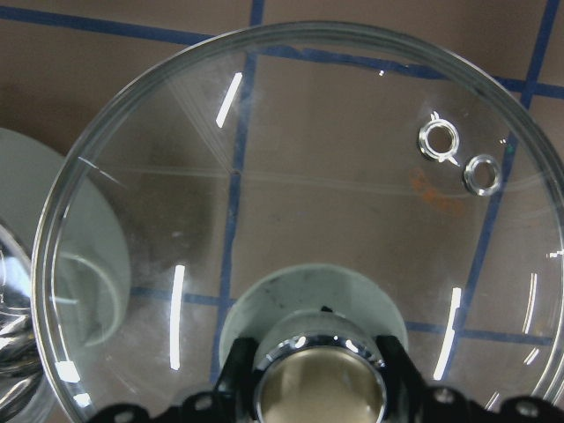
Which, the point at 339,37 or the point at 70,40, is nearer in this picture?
the point at 339,37

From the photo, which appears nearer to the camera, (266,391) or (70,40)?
(266,391)

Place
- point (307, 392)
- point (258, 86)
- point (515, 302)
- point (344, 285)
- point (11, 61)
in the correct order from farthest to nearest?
point (515, 302) > point (11, 61) > point (258, 86) > point (344, 285) > point (307, 392)

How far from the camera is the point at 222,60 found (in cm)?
17.4

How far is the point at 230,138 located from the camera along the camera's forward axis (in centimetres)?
34.6

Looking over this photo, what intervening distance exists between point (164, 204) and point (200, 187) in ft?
0.11

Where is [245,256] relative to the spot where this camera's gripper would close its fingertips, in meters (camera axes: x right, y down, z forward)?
(-0.048, -0.016, 0.223)

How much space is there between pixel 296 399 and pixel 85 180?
125 mm

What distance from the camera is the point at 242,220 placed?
38.0 centimetres

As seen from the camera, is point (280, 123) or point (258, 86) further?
point (280, 123)

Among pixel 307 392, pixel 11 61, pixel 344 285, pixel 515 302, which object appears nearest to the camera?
pixel 307 392

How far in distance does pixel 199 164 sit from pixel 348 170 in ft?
0.42

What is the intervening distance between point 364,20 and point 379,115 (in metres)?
0.08

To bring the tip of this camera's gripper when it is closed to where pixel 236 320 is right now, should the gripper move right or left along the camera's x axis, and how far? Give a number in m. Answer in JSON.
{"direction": "left", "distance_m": 0.030}

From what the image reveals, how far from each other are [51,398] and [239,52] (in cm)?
27.5

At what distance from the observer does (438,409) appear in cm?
10.4

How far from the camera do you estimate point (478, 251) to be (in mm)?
388

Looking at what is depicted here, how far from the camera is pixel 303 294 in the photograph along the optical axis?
15.0 cm

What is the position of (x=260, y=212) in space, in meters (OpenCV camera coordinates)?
(-0.022, 0.001, 0.380)

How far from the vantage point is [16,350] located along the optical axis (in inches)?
14.25

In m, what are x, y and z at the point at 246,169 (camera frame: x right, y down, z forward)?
(-0.033, -0.037, 0.365)

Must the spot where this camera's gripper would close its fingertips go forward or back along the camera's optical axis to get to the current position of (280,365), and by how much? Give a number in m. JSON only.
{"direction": "back", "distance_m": 0.033}

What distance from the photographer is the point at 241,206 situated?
0.38 meters

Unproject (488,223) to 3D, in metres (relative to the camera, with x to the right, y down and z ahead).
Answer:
(0.187, 0.011, 0.373)

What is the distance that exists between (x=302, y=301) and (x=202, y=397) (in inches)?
1.99

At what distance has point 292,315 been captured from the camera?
0.14 metres

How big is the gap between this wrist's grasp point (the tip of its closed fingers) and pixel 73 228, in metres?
0.12
